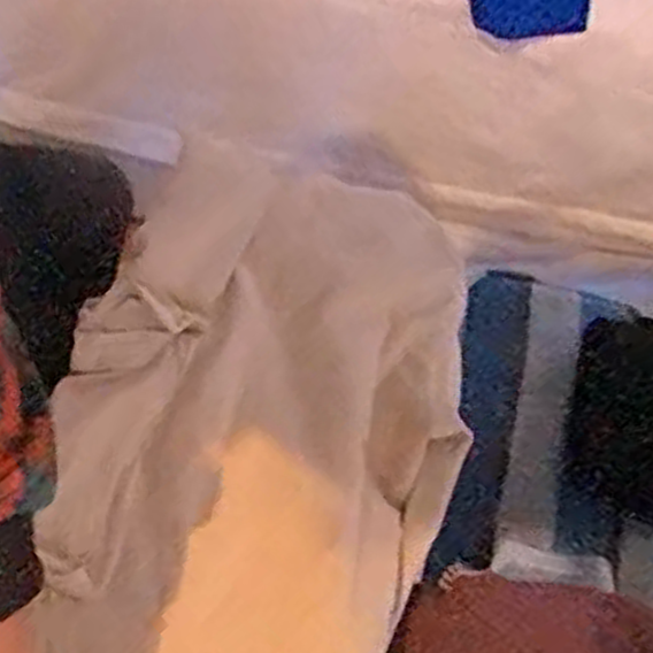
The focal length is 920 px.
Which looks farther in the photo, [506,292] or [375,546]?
[506,292]

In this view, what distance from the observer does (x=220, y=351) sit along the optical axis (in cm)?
48.3

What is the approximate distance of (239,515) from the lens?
0.449 metres

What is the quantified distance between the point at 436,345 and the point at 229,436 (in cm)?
13.2

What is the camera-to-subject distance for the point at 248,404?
47.4cm

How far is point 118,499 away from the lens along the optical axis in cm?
43.5

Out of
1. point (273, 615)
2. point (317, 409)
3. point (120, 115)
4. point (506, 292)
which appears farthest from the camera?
point (120, 115)

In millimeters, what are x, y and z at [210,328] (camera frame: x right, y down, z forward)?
(-62, 1, 487)

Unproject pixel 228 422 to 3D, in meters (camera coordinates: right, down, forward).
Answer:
(-0.051, 0.050, 0.470)

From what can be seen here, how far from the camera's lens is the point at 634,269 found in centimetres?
115.9

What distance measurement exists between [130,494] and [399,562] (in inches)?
5.44

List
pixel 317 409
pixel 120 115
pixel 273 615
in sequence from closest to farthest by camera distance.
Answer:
pixel 273 615 < pixel 317 409 < pixel 120 115

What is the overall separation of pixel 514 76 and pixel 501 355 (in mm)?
290

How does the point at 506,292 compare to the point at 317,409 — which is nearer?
the point at 317,409

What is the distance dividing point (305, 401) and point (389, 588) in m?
0.101

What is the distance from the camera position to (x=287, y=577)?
0.434m

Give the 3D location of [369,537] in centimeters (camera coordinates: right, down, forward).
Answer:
(2.0, 10.4, 45.2)

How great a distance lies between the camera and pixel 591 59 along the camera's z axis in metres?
0.961

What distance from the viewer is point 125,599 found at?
417mm

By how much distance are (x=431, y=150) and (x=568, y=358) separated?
28.9 centimetres

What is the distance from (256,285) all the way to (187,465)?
0.111m

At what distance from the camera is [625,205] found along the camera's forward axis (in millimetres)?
1100
